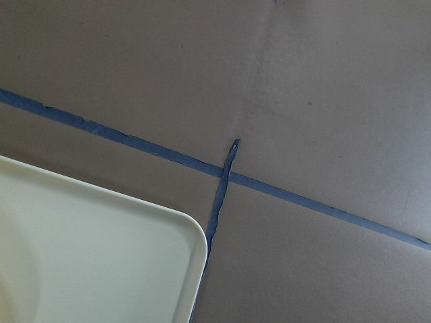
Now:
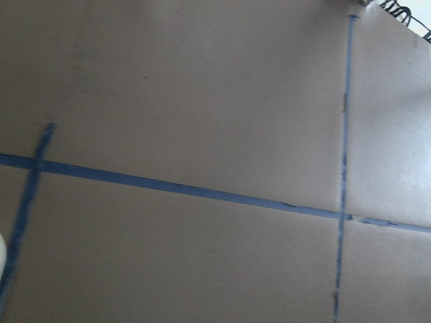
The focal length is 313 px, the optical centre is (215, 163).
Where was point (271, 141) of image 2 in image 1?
[409, 175]
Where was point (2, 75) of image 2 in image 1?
[207, 94]
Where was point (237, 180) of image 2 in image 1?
[379, 209]
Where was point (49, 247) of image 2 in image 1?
[229, 250]
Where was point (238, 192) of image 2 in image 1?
[379, 222]
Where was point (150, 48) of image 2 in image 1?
[315, 78]
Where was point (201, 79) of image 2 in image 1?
[354, 109]
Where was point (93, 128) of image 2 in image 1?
[268, 147]
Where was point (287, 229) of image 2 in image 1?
[420, 265]
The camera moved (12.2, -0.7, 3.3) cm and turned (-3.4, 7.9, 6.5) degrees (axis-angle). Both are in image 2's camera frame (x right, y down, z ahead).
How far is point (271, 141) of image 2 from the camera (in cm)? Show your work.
Match in image 1: (409, 175)
Lens distortion: small
Without the rotation = (409, 175) rotated by (3.4, -7.9, -6.5) degrees = (353, 138)
Parallax in x = 353 - 271 = 82 px
Pixels from centre = 353 - 215 = 138 px
Depth = (focal length · move right - pixels from centre · move ahead) / parallax = (313 · 12.2 - 138 · 3.3) / 82 = (3818.6 - 455.4) / 82 = 3363.2 / 82 = 41.0 cm
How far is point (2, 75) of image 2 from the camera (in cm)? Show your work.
Match in image 1: (207, 94)
Lens distortion: small
Without the rotation = (207, 94) rotated by (3.4, -7.9, -6.5) degrees = (154, 77)
Parallax in x = 154 - 2 = 152 px
Pixels from centre = 154 - 215 = -61 px
Depth = (focal length · move right - pixels from centre · move ahead) / parallax = (313 · 12.2 - (-61) · 3.3) / 152 = (3818.6 - (-201.3)) / 152 = 4019.9 / 152 = 26.4 cm
